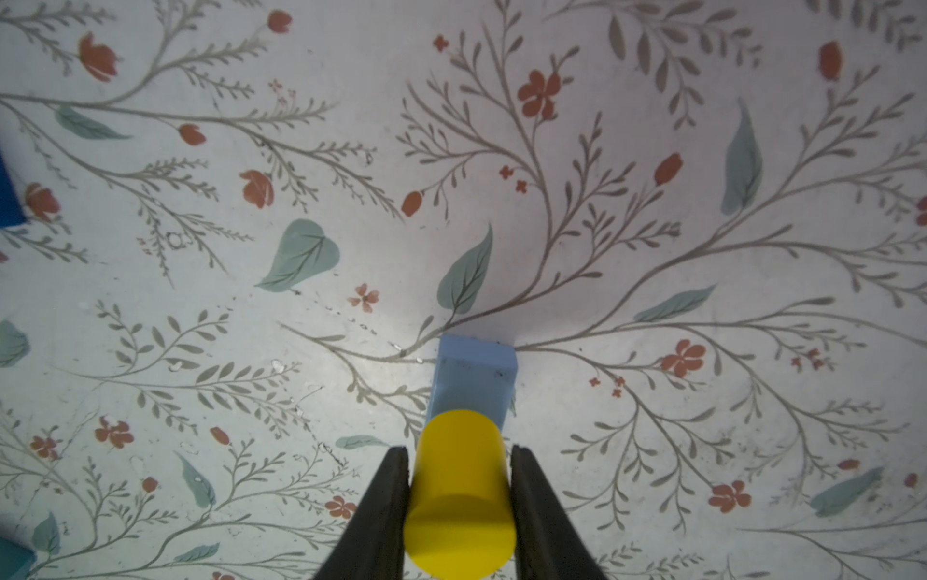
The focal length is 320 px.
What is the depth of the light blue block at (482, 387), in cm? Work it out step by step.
Real span ≈ 2.9 cm
Edges: (433, 379), (513, 393)
Span in pixels = √((513 − 433)² + (393 − 379)²) = 81 px
Distance = focal length × real span ÷ span in pixels = 320 × 2.9 ÷ 81 = 11.5 cm
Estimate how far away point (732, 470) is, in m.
0.143
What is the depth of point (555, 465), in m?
0.144
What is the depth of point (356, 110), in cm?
10.2
